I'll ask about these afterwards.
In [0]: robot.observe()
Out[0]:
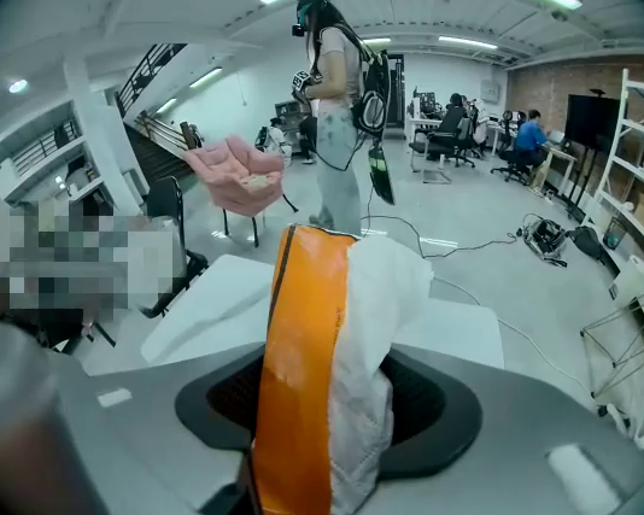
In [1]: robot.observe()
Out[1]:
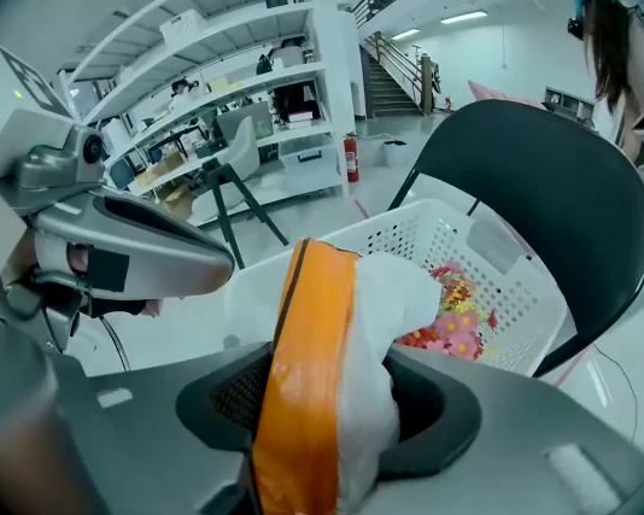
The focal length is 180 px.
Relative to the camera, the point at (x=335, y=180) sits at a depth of 1.4 m.
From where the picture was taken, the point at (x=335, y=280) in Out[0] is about 0.1 m away.
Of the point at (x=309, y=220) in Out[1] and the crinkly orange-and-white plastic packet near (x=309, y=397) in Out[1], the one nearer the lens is the crinkly orange-and-white plastic packet near (x=309, y=397) in Out[1].
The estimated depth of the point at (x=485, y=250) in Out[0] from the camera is 1.1 m.
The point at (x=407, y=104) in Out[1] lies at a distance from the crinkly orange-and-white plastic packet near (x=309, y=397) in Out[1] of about 4.8 m.
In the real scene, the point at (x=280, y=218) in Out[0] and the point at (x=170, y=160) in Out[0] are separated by 4.4 m, point to point.
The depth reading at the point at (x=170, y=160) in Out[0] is 3.5 m.
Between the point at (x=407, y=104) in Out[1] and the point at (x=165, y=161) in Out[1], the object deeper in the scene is the point at (x=407, y=104) in Out[1].
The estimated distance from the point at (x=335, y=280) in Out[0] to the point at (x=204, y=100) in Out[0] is 6.4 m.
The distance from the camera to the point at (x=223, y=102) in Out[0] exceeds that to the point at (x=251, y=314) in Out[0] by 3.0 m.
